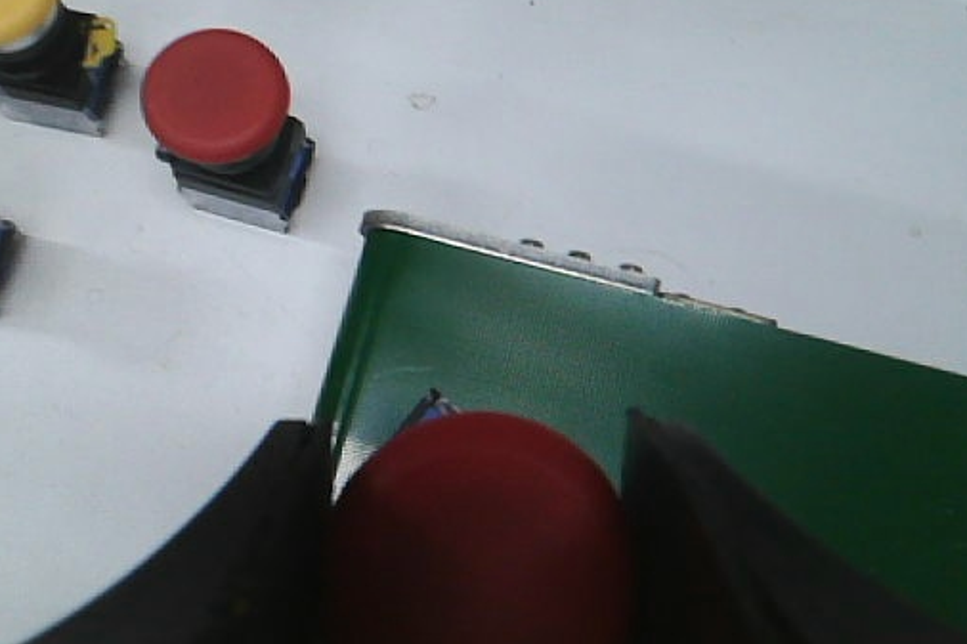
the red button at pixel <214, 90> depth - 247 millimeters
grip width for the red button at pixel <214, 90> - 38 millimeters
